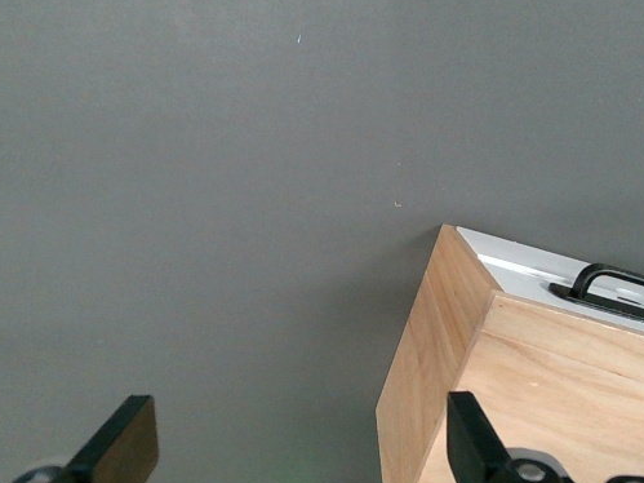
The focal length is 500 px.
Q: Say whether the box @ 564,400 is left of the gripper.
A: No
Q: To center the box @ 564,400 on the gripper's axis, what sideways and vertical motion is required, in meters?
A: Right: 0.191 m, down: 0.087 m
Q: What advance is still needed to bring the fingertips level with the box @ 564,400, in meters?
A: 0.220 m
